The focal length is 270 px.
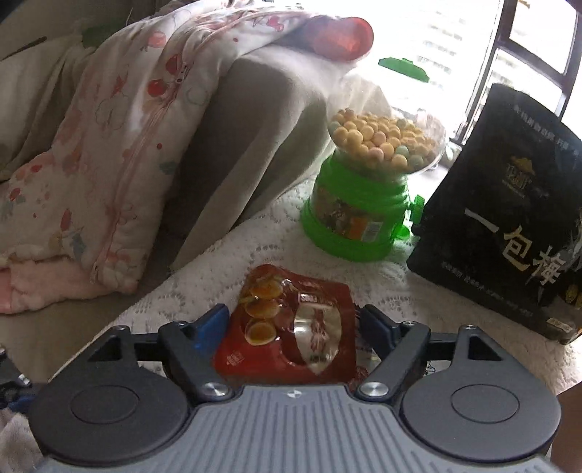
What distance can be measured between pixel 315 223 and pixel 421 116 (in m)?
0.114

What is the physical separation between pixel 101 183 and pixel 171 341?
0.210m

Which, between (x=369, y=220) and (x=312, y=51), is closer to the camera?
(x=369, y=220)

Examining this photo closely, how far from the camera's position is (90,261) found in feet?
0.707

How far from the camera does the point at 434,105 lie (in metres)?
0.148

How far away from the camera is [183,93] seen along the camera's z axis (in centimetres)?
19.5

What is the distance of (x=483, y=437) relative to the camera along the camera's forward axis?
0.034 meters

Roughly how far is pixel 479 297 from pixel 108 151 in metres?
0.352

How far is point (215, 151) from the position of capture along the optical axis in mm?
218

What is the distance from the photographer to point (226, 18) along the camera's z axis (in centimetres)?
20.1

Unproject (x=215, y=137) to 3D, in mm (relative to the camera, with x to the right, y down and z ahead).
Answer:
(-67, -93, 215)

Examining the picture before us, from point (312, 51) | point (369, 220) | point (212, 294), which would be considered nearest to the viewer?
point (212, 294)

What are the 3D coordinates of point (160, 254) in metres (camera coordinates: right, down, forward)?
(-0.147, 0.011, 0.273)

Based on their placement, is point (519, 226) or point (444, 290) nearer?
point (519, 226)

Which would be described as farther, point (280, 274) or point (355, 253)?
point (355, 253)

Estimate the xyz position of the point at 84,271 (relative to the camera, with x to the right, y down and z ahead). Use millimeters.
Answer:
(-219, 28, 222)

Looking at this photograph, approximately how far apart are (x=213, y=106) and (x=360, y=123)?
13.1cm

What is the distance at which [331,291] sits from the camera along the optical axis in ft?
0.485

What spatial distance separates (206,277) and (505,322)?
255mm

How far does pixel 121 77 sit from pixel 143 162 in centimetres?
11.7

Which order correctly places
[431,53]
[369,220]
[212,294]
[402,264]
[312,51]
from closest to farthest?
[212,294] → [369,220] → [402,264] → [312,51] → [431,53]

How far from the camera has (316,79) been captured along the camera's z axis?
0.200m

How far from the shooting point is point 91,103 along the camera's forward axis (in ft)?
0.766
